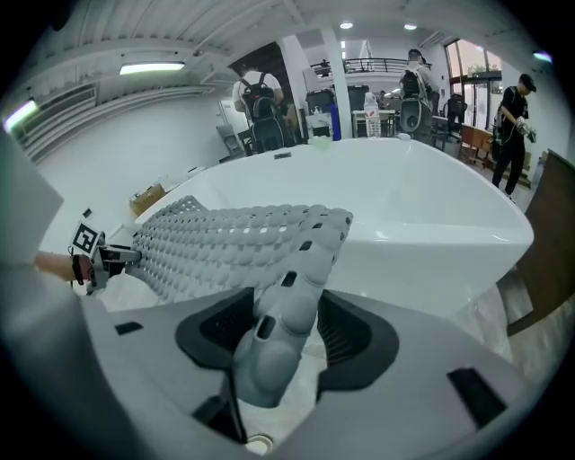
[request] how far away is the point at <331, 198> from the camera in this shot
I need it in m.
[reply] 0.735
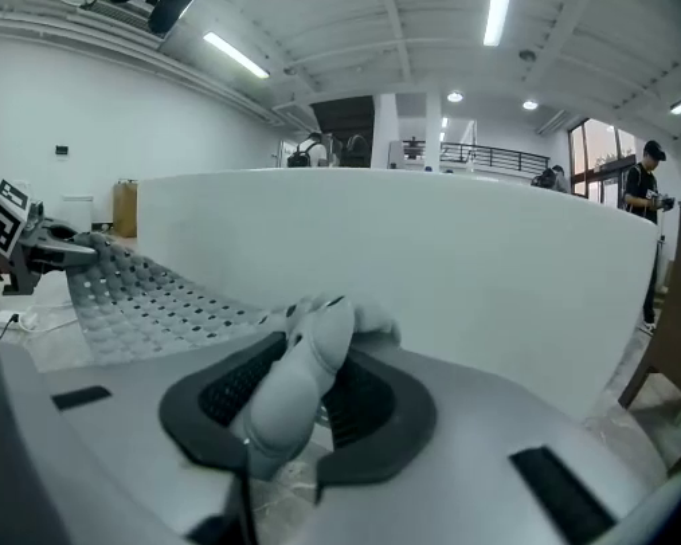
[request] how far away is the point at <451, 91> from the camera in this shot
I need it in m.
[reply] 2.092
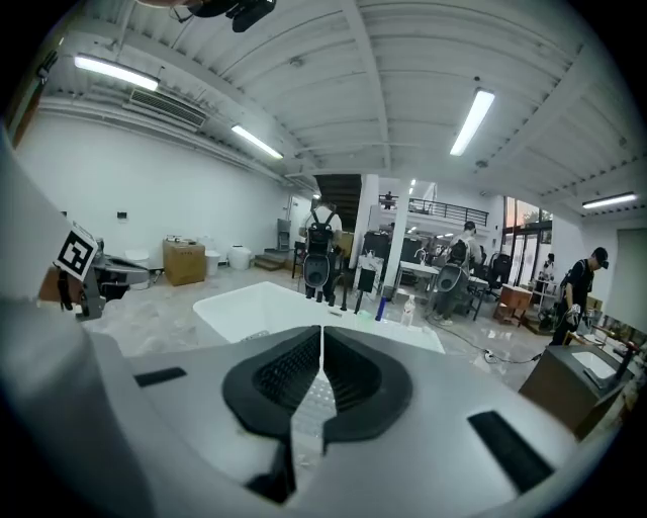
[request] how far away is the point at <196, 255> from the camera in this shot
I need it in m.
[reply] 2.104
